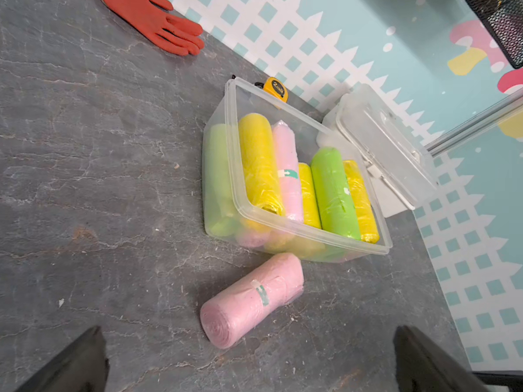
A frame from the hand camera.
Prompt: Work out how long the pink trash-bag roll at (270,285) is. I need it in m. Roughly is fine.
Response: 0.14 m

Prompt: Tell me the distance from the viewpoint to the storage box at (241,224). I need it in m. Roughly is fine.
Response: 0.32 m

